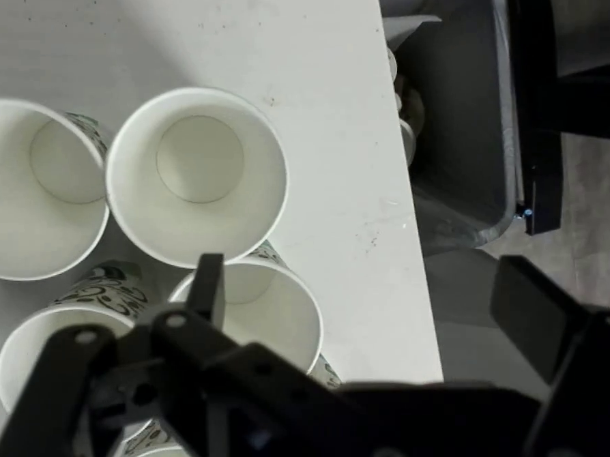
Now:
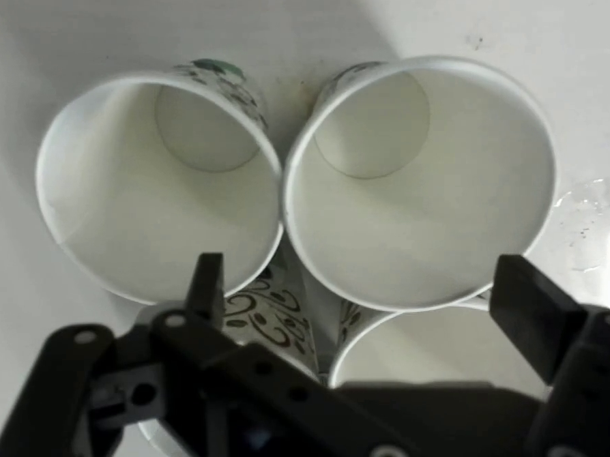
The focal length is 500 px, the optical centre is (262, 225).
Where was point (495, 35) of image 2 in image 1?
[282, 95]
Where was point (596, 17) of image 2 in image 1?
[346, 83]
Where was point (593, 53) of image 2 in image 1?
[350, 107]
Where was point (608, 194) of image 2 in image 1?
[383, 210]
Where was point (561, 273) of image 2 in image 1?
[363, 276]
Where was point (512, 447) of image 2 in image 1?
on the gripper
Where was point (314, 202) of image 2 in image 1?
[144, 205]
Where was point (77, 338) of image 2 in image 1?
on the gripper
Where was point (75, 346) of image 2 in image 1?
on the gripper
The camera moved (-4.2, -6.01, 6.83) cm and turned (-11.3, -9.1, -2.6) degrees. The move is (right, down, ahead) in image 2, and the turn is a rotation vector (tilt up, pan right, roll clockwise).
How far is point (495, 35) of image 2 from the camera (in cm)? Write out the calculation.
In image 1: (282, 95)
Lens distortion: small
With the camera's turn undone = (282, 95) rotated by (11.3, 9.1, 2.6) degrees = (377, -19)
Shift in x = 377 - 495 = -118 px
Pixels from centre = 377 - 262 = 115 px
Depth = (focal length * move right - pixels from centre * move ahead) / shift = (500 * (-4.2) - 115 * 6.83) / (-118) = (-2100 - 785.45) / (-118) = -2885.45 / (-118) = 24.5 cm
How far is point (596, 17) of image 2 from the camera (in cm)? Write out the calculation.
In image 1: (346, 83)
Lens distortion: small
With the camera's turn undone = (346, 83) rotated by (11.3, 9.1, 2.6) degrees = (451, -34)
Shift in x = 451 - 596 = -145 px
Pixels from centre = 451 - 262 = 189 px
Depth = (focal length * move right - pixels from centre * move ahead) / shift = (500 * (-4.2) - 189 * 6.83) / (-145) = (-2100 - 1290.87) / (-145) = -3390.87 / (-145) = 23.4 cm
